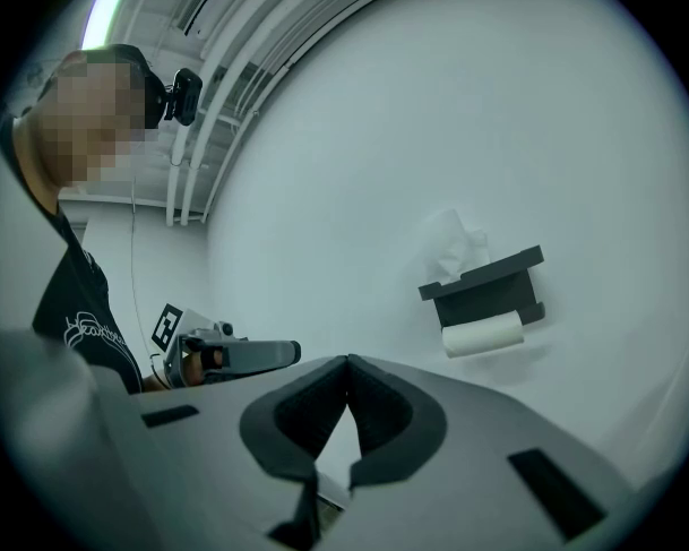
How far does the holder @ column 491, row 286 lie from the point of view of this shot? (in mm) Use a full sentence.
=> Looking through the camera, the holder @ column 491, row 286 is about 230 mm away.
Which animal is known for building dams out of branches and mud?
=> The beaver
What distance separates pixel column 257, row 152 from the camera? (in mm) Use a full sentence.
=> By my estimate, pixel column 257, row 152 is 840 mm from the camera.
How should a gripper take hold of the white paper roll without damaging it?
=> Close around it gently, since squeezing hard could crush or tear the paper.
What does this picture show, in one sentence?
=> A wide-angle view over a gripper's dark jaws shows a person at the left and a dark holder with white paper on a pale wall or surface.
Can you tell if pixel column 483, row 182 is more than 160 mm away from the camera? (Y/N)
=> Y.
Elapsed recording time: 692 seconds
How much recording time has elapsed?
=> The elapsed recording time is 692 seconds.
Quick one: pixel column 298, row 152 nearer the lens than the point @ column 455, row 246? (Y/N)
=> N.
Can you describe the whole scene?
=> A fisheye camera looks past a gripper with dark jaws toward a plain, pale surface with a dark holder, a white roll and some crumpled white paper. On the left, a person with a blurred face wears a dark shirt and a head-mounted device, next to another gripper-like device with a black-and-white marker. Pipes and a bright light are visible overhead.
